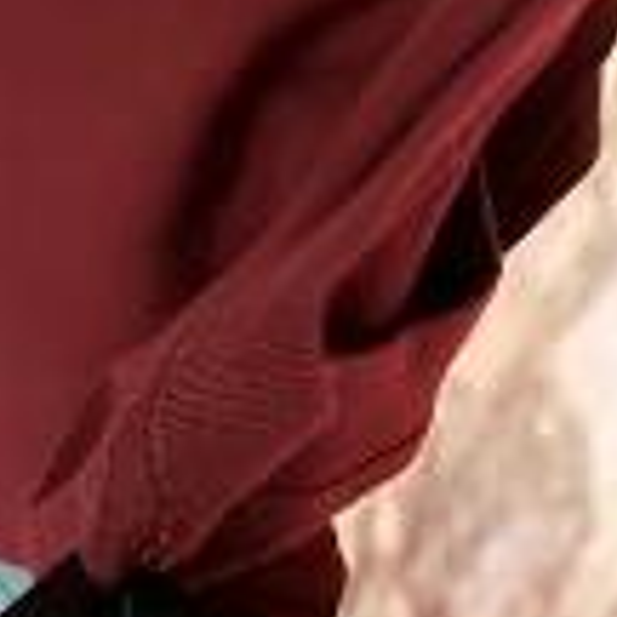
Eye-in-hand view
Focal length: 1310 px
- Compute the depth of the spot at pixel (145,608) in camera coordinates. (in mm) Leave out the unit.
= 140
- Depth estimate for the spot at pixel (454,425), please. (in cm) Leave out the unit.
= 25.1
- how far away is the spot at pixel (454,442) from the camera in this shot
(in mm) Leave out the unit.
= 251
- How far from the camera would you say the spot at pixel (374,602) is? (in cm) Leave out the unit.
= 26.8
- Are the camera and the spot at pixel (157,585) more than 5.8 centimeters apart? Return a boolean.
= True
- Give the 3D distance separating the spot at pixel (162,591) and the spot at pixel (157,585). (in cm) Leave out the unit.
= 0.3
